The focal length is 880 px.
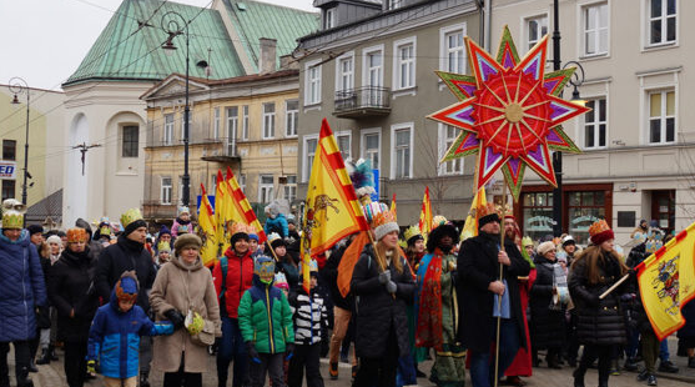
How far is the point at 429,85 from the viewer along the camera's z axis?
3527 centimetres

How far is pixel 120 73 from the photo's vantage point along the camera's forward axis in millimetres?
58089

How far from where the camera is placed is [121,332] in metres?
7.93

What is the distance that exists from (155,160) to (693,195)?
36075 millimetres

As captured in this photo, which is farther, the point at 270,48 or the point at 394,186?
the point at 270,48

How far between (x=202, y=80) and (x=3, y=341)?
41539 mm

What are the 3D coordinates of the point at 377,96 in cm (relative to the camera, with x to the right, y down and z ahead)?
(128, -414, 3761)

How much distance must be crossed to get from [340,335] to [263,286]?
3.21 metres

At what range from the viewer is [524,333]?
10049mm

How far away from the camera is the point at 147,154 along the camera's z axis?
54863 millimetres

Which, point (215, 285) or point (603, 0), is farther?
point (603, 0)

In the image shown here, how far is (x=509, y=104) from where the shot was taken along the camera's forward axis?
10723 millimetres

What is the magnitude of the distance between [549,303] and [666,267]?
6.59 ft

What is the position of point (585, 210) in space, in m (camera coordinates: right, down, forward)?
(7.98, 0.57, 29.30)

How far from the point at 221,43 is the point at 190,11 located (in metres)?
3.67

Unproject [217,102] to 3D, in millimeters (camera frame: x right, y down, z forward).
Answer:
(-7344, -5114, 49671)

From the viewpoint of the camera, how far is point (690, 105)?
26.2 metres

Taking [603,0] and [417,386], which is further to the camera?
[603,0]

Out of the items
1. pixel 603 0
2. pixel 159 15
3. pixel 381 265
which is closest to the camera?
pixel 381 265

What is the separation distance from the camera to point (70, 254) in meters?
9.90

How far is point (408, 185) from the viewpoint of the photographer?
3617cm

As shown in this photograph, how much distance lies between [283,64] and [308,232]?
4543cm

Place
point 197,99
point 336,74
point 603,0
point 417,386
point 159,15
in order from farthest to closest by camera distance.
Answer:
point 159,15
point 197,99
point 336,74
point 603,0
point 417,386
